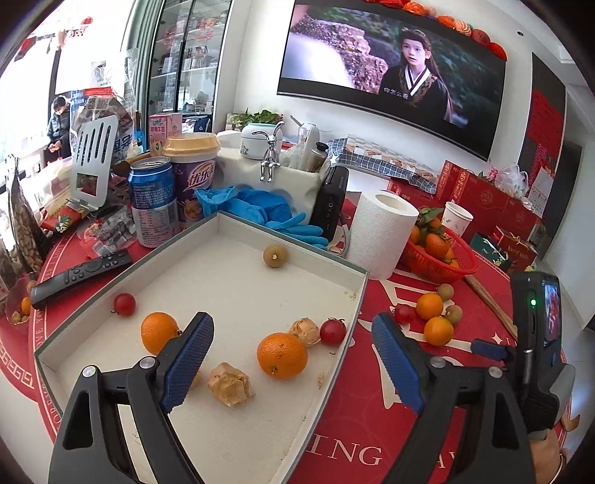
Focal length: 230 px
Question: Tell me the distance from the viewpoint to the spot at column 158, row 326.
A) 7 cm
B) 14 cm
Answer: B)

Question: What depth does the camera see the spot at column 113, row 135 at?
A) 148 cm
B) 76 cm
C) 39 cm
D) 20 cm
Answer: D)

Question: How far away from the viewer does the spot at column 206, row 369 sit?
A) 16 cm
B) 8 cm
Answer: A)

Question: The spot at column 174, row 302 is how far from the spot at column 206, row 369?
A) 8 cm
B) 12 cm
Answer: A)

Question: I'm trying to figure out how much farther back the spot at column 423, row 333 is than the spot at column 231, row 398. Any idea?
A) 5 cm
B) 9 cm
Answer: B)

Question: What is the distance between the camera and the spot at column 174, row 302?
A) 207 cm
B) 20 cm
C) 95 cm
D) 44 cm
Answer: B)

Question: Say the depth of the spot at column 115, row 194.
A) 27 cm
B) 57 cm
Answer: A)

